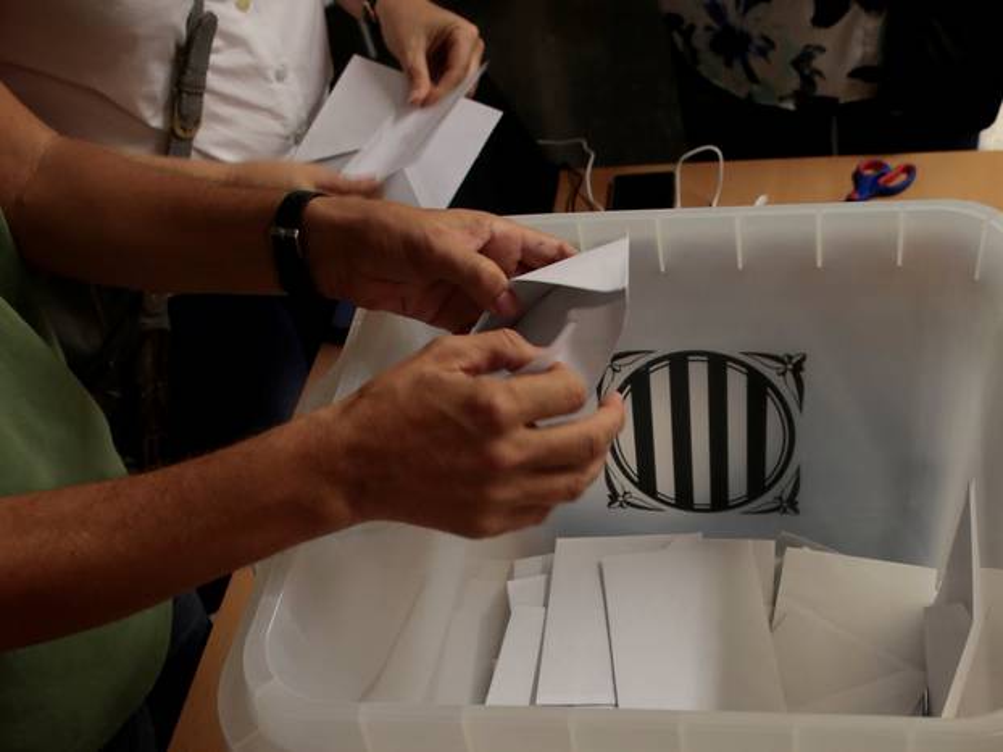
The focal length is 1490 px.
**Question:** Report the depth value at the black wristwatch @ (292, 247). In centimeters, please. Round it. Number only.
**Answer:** 102

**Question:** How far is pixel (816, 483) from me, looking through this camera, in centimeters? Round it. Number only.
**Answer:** 114

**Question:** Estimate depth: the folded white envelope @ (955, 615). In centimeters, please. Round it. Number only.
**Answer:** 98

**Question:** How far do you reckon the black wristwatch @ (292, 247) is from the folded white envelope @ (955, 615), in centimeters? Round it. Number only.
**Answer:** 51

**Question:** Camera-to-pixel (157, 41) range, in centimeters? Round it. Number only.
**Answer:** 120

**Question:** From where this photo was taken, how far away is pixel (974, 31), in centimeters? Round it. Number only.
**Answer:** 129

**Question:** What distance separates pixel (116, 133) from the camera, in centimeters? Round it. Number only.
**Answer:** 125

